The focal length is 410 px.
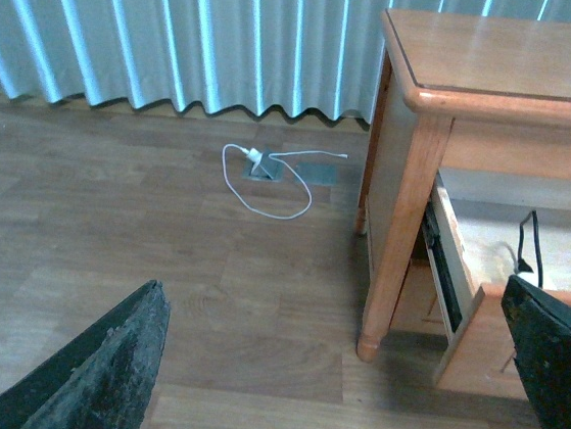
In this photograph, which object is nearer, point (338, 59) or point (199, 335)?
point (199, 335)

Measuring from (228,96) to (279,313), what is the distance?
36.44 inches

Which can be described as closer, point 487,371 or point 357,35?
point 487,371

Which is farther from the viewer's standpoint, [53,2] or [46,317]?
[53,2]

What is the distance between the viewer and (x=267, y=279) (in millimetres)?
890

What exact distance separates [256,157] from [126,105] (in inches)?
25.84

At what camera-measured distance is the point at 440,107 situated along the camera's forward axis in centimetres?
40.0

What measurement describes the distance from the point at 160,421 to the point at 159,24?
3.864 ft

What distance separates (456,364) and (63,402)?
0.376m

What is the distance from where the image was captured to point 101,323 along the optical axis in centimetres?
8.0

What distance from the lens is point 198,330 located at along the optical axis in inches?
30.62

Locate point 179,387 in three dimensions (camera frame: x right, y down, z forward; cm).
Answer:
(-17.8, 29.0, 68.1)

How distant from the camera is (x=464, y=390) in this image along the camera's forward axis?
1.297ft

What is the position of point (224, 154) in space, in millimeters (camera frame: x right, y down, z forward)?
(-194, -189, 1295)

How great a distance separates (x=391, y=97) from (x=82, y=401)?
0.678 meters

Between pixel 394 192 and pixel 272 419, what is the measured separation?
409mm

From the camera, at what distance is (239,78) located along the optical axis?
1432mm

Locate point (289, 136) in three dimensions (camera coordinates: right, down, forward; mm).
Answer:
(15, -273, 1426)

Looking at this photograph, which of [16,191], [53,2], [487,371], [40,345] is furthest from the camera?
[53,2]

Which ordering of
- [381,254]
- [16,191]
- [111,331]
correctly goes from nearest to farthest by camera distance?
[111,331]
[381,254]
[16,191]

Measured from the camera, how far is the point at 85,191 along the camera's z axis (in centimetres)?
110.6

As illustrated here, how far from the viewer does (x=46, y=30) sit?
135.9 cm

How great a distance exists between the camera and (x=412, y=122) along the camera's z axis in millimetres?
445
